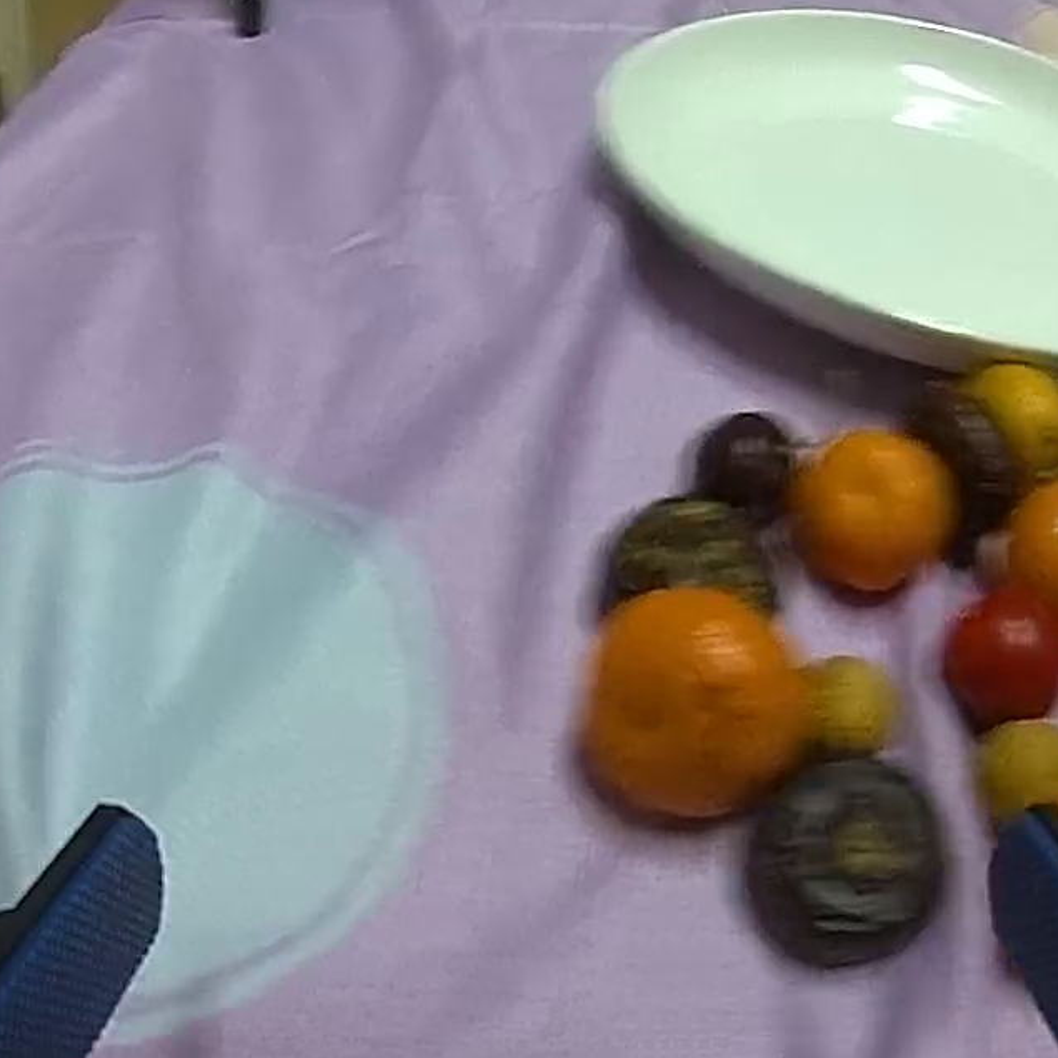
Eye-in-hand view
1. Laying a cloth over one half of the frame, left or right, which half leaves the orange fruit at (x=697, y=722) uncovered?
left
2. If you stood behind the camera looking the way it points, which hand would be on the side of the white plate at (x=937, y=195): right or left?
right
